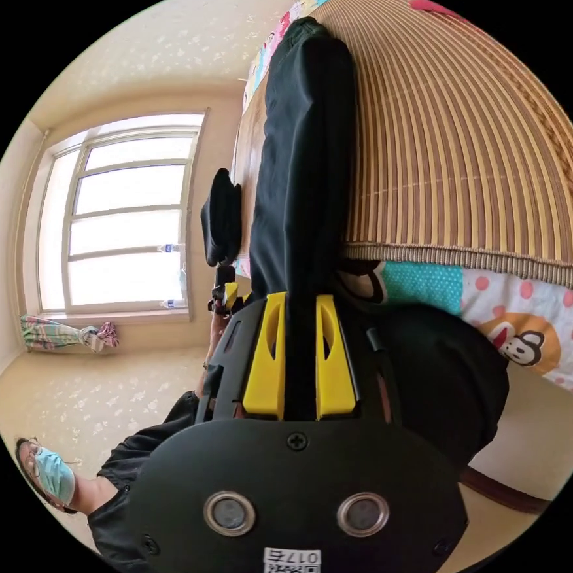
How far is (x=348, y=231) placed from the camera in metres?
0.158

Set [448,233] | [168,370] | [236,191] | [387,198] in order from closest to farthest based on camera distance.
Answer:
[448,233], [387,198], [236,191], [168,370]

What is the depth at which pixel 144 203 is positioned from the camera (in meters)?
1.237

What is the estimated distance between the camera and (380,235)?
0.128 metres

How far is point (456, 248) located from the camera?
0.078m

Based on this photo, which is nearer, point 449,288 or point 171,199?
point 449,288

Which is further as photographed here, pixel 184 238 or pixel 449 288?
pixel 184 238

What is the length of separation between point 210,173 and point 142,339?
1.445m

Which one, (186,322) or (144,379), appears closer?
(144,379)

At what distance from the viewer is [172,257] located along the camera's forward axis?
1387 mm

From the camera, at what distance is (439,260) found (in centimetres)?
9.0

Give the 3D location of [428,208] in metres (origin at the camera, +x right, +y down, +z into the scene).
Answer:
(0.091, -0.053, 0.092)

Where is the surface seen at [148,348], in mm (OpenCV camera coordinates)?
(-1177, 497, 1239)

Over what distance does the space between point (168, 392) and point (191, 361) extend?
38.0 centimetres

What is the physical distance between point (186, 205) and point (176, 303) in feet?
2.662

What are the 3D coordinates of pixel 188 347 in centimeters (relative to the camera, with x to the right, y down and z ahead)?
(-85.5, 50.3, 139.9)

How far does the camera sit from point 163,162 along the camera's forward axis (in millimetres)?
1233

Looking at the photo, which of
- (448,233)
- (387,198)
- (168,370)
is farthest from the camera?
(168,370)

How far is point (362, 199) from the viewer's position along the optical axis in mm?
140

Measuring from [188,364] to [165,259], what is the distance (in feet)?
2.871

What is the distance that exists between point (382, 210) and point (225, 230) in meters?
0.590

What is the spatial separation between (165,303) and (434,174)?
1.731 meters

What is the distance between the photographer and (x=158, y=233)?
1.327 meters
